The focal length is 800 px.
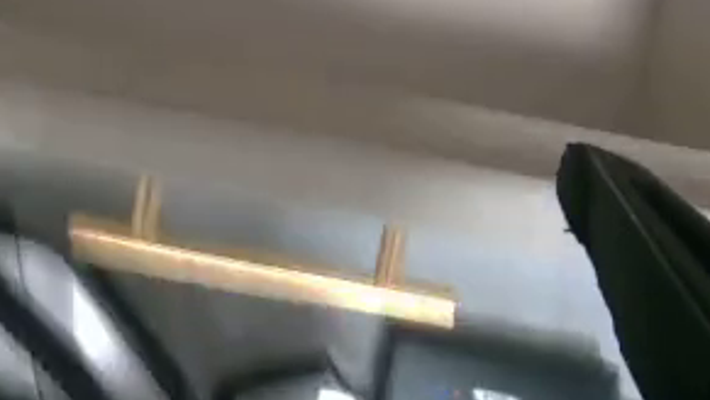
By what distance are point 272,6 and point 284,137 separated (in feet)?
0.557

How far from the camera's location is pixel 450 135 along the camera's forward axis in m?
0.252

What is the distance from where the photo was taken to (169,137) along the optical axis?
21.7 centimetres

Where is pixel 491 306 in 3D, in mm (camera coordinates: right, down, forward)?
(126, 102, 803)

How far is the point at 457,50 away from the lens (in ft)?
1.277

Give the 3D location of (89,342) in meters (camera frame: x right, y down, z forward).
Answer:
(-0.175, 0.094, 0.502)

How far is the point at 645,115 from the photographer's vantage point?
0.395 m

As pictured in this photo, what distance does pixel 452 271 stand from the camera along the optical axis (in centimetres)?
79.3

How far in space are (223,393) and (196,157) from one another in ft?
1.967

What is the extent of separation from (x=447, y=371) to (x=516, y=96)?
1.403 feet

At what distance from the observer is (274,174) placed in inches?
8.80

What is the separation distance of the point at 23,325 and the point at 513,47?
33.7 cm

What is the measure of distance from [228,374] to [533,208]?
59.4 cm

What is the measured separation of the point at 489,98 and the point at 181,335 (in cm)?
47.4

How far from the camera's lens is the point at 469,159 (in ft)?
0.817

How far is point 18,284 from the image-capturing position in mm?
485

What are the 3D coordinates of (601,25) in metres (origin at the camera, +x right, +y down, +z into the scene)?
(0.113, -0.083, 0.400)

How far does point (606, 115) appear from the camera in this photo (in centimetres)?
40.0
